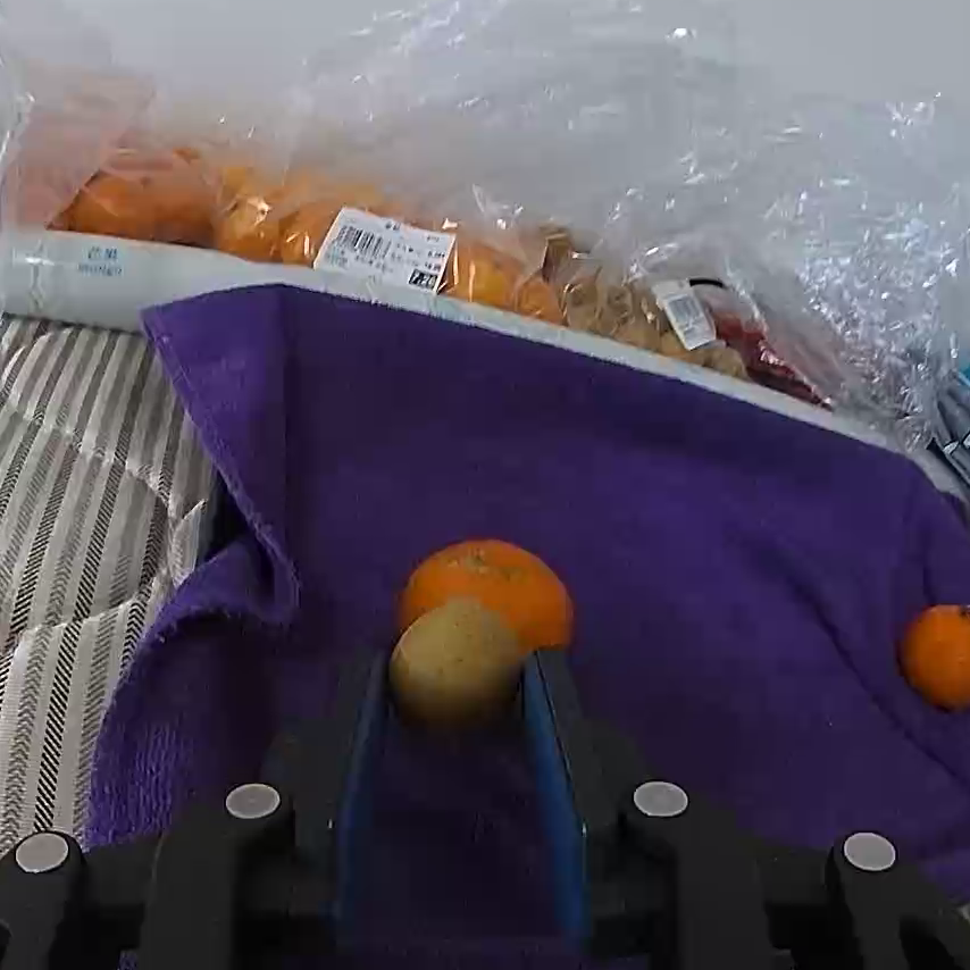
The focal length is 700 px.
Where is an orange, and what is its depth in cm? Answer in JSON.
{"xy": [504, 583], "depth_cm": 15.9}
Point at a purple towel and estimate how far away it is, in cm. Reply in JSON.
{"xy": [635, 498], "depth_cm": 25.3}
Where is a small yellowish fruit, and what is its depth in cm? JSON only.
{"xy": [456, 662], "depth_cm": 11.2}
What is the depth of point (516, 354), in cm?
25.0
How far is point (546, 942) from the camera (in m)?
0.098
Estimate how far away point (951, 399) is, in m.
0.355
